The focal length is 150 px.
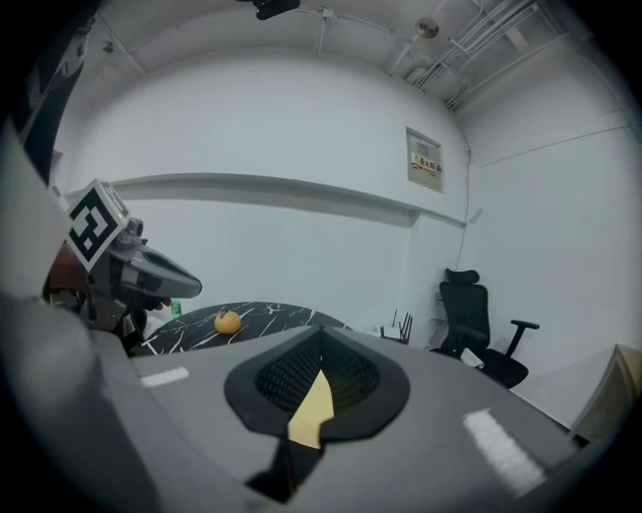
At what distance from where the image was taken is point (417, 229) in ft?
3.750

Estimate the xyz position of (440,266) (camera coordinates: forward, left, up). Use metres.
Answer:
(1.198, -1.084, -0.122)

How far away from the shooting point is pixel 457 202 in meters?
1.149

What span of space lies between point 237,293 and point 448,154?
2.304 metres

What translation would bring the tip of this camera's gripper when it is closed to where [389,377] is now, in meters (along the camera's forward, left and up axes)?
(-0.056, -0.035, 0.000)

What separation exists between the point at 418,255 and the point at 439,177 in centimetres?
77.3

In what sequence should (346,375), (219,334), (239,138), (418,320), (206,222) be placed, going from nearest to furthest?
(346,375) → (219,334) → (239,138) → (206,222) → (418,320)

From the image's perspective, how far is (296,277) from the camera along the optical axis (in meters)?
1.070

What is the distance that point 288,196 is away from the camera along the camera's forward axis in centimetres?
101.7

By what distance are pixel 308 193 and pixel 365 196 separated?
0.415 m

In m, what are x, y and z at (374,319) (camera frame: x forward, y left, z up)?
(1.219, -0.441, -0.579)

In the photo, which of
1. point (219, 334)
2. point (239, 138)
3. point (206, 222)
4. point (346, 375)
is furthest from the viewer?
point (206, 222)

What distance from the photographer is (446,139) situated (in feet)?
3.592

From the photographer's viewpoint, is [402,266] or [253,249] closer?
[253,249]

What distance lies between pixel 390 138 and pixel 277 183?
0.956 meters

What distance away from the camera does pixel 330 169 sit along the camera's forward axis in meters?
0.916

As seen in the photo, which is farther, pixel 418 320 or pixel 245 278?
pixel 418 320

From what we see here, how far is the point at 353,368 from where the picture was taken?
0.073 meters

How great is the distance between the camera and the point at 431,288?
1203mm

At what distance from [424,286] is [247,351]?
4.882ft

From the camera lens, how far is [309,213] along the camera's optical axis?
105.2cm

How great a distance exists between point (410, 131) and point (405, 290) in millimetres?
1438

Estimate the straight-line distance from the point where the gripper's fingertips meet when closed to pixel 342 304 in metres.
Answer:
1.112

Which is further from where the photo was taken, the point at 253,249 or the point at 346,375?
the point at 253,249

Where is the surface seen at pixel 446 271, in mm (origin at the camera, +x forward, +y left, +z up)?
(1181, -1148, -170)

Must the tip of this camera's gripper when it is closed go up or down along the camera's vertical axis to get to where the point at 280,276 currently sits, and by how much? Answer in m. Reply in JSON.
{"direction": "down", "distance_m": 0.113}

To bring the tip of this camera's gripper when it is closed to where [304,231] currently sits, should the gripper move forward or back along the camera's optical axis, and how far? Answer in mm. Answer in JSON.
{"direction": "forward", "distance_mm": 950}
